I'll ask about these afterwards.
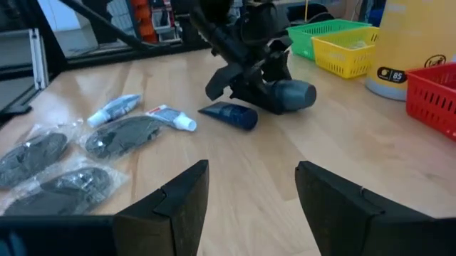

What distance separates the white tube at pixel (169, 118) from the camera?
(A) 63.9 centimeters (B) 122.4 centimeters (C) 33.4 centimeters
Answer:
(C)
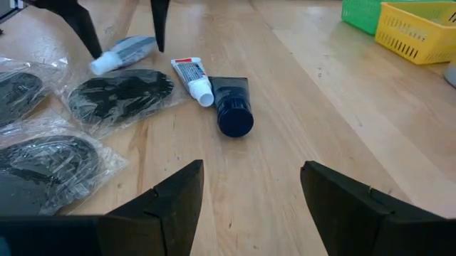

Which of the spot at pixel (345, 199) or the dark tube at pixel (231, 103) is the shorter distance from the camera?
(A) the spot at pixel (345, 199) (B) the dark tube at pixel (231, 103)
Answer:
(A)
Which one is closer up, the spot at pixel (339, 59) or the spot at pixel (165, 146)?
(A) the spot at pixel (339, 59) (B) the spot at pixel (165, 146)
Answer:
(B)
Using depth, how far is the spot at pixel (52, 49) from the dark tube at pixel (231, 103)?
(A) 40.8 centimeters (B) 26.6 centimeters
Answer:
(B)
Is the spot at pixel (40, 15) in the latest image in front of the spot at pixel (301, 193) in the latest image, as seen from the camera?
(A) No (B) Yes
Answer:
(A)
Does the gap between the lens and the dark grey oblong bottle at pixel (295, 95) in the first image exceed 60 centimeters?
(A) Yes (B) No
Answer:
(B)
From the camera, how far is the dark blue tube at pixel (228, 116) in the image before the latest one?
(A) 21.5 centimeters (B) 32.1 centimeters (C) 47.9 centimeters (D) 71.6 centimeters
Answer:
(B)
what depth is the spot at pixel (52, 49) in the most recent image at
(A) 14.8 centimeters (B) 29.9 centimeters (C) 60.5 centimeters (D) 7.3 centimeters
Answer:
(B)
